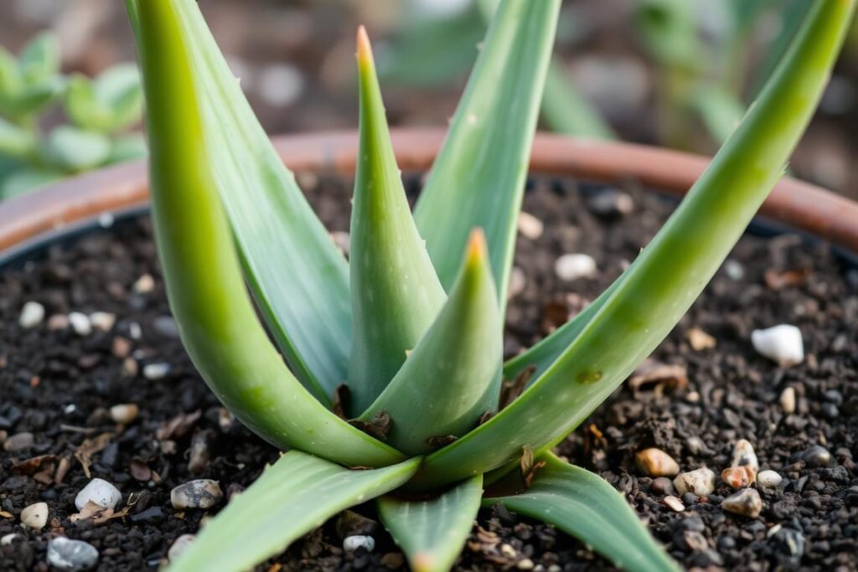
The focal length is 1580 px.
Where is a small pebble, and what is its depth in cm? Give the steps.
Pixel: (197, 495)
Edges: (170, 498), (221, 491)
Apparent size = sqrt((221 - 170)**2 + (498 - 491)**2) = 51 px
Actual size ~ 1.5 cm
Depth = focal length * actual size / apparent size = 1580 * 1.5 / 51 = 46.5 cm
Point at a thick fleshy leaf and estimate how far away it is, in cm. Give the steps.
Pixel: (383, 257)
Edges: (362, 28), (372, 401)
Apparent size = sqrt((372 - 362)**2 + (401 - 28)**2) = 373 px
Actual size ~ 9.8 cm
Depth = focal length * actual size / apparent size = 1580 * 9.8 / 373 = 41.5 cm
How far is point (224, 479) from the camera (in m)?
0.466
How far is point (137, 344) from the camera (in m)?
0.547
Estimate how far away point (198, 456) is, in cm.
47.4
